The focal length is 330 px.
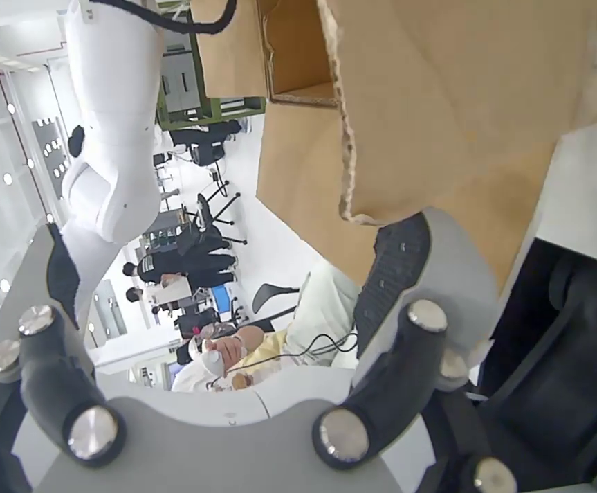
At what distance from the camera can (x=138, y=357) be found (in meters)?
5.078

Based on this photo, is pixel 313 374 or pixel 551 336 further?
pixel 551 336

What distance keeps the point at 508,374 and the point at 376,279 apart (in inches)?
30.83

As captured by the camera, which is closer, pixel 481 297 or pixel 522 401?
pixel 481 297

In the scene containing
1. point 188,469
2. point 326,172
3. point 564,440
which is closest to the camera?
point 188,469

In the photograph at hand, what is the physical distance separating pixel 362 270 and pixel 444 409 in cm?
17.7

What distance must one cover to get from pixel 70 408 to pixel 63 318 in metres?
0.025

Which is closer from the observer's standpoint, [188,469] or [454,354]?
[188,469]

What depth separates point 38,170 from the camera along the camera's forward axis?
539.3 cm

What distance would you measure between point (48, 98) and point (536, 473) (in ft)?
24.606

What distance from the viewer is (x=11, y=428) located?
0.064 meters

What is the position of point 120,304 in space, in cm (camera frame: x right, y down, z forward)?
(-309.3, 104.7, 537.4)

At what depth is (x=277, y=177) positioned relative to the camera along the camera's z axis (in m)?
0.372

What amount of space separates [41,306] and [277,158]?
0.318 metres

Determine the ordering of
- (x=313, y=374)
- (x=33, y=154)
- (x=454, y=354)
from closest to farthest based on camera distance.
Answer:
(x=454, y=354)
(x=313, y=374)
(x=33, y=154)

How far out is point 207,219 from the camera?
12.820ft

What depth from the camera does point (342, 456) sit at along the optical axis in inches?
2.23

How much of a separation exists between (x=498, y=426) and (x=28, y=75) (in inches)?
302.53

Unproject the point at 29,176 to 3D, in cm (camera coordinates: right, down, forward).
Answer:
(-519.6, -128.1, 535.8)

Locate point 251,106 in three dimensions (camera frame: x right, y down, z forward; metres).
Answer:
(-0.305, -0.881, 2.008)

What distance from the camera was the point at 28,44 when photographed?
471.2 centimetres

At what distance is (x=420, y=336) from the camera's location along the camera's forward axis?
7.7 centimetres

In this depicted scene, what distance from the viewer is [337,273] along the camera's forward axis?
0.976 meters
